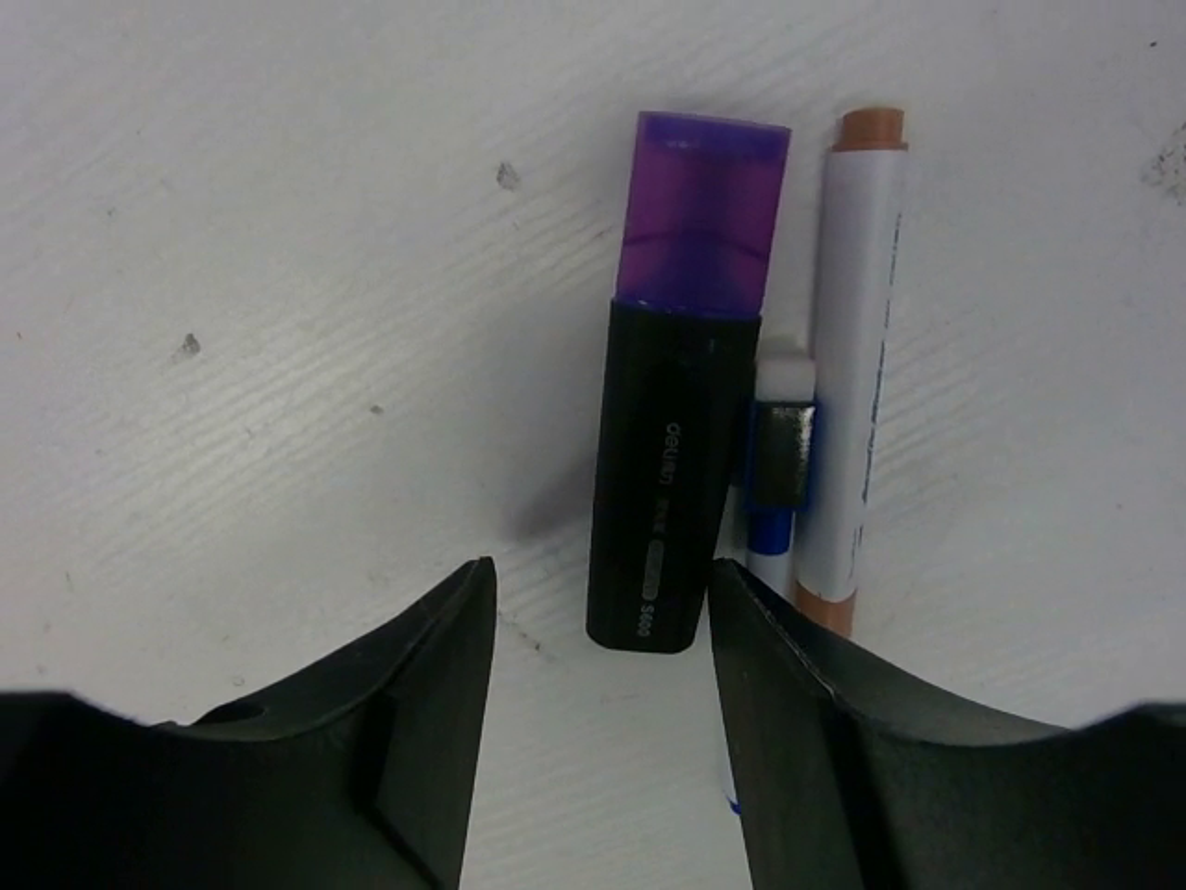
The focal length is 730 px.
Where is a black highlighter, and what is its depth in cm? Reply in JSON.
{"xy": [677, 483], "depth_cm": 13.9}
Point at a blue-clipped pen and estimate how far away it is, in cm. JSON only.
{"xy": [779, 473], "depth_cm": 14.0}
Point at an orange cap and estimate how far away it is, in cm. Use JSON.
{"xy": [871, 128], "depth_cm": 12.2}
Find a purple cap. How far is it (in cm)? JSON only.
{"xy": [705, 204], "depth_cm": 12.2}
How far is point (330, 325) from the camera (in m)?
0.15
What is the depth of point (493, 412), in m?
0.15
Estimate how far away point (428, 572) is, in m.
0.17
